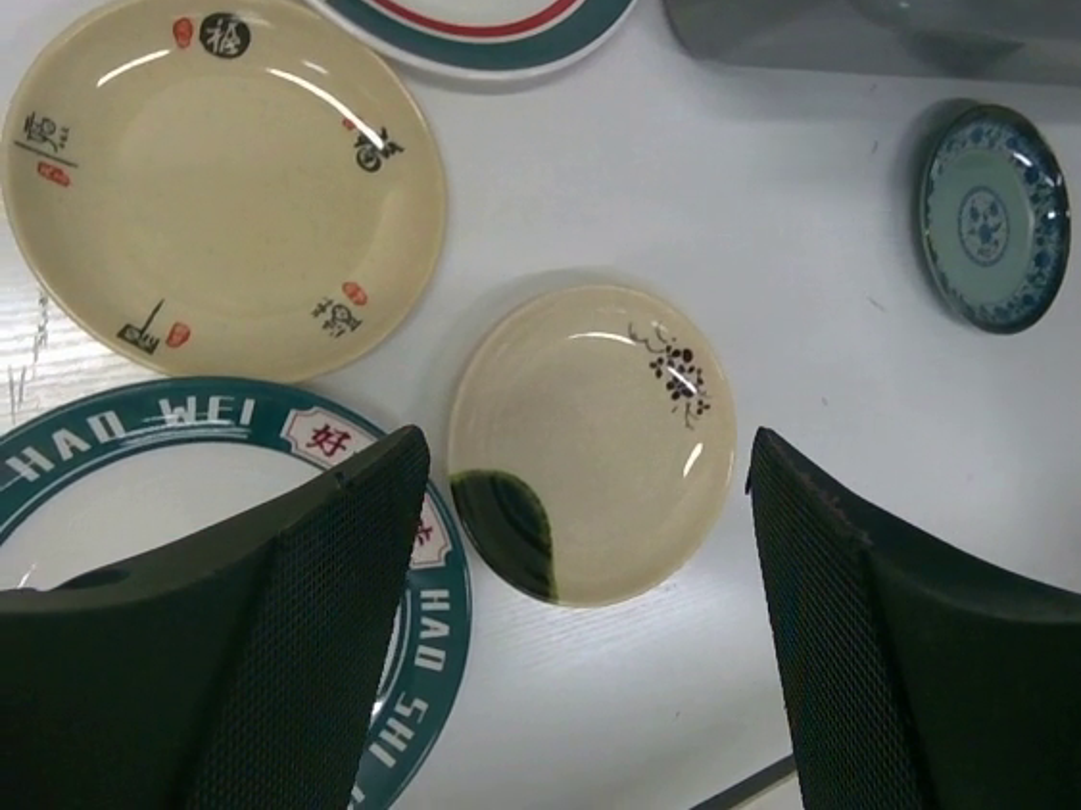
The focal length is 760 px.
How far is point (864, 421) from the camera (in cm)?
45.7
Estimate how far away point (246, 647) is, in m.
0.076
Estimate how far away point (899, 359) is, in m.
0.470
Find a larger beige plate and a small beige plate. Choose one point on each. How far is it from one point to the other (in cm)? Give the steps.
Larger beige plate: pixel (221, 177), depth ≈ 29.0 cm
Small beige plate: pixel (586, 446), depth ≈ 36.7 cm
Difference in the image plane ≈ 17.9 cm
Depth difference = 36.7 - 29.0 = 7.7 cm
Straight-line distance = sqrt(difference in the image plane^2 + depth difference^2) = sqrt(17.9^2 + 7.7^2) = 19.5 cm
